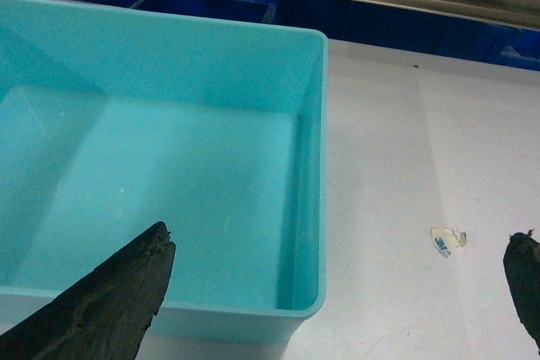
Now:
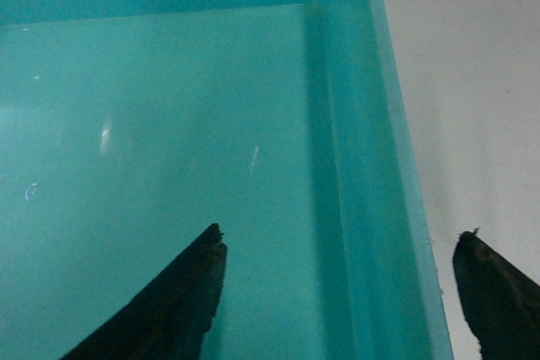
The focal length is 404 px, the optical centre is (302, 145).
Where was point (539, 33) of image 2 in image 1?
[427, 119]
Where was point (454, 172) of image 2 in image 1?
[380, 180]
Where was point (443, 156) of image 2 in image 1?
[375, 173]
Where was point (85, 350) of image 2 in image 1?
on the gripper
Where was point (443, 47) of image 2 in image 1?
[377, 122]
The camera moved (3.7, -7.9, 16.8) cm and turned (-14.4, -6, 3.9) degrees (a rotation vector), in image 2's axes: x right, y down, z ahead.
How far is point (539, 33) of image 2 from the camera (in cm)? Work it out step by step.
In image 1: (427, 119)
Lens distortion: small
Corrected for the turn = (427, 119) rotated by (14.4, 6, -3.9) degrees = (478, -1)
Parallax in x = 478 - 539 = -61 px
Pixels from centre = 478 - 302 = 176 px
Depth = (focal length * move right - pixels from centre * move ahead) / parallax = (404 * 3.7 - 176 * 16.8) / (-61) = (1494.8 - 2956.8) / (-61) = -1462 / (-61) = 24.0 cm
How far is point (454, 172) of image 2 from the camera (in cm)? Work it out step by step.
In image 1: (380, 180)
Lens distortion: small
Corrected for the turn = (380, 180) rotated by (14.4, 6, -3.9) degrees = (425, 70)
Parallax in y = 70 - 172 = -102 px
Pixels from centre = 70 - 145 = -75 px
Depth = (focal length * move down - pixels from centre * move ahead) / parallax = (404 * (-7.9) - (-75) * 16.8) / (-102) = (-3191.6 - (-1260)) / (-102) = -1931.6 / (-102) = 18.9 cm
